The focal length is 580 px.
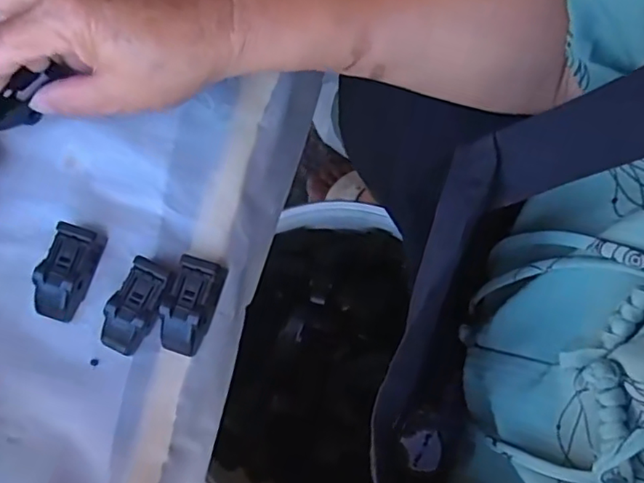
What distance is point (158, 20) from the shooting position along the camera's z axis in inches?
10.79

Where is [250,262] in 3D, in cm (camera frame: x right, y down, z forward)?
(-4.1, 1.2, 33.4)

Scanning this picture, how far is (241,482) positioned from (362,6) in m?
0.437

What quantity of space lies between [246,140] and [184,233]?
0.208 ft

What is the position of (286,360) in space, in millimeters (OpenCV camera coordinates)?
(-31, 106, 518)

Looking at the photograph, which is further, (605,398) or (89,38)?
(89,38)

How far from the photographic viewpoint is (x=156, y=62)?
0.919 ft

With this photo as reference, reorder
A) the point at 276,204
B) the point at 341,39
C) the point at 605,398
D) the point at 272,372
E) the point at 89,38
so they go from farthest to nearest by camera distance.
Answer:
the point at 272,372 → the point at 276,204 → the point at 341,39 → the point at 89,38 → the point at 605,398

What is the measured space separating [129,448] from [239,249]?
0.383 ft

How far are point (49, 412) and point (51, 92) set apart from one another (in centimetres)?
16.6

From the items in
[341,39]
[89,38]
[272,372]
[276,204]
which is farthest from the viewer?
[272,372]

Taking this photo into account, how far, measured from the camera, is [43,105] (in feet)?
1.020

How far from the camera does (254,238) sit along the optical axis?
333 millimetres

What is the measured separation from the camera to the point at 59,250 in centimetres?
30.3

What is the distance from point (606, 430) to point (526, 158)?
101mm

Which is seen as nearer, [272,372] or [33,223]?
[33,223]

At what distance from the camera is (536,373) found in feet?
0.808

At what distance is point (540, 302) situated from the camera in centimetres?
25.7

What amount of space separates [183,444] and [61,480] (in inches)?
2.44

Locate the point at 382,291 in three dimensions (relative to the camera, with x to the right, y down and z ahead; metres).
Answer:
(0.057, 0.046, 0.544)

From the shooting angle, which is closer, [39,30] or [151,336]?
[39,30]

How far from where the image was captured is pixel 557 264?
243 millimetres

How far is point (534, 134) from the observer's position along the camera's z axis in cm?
21.7
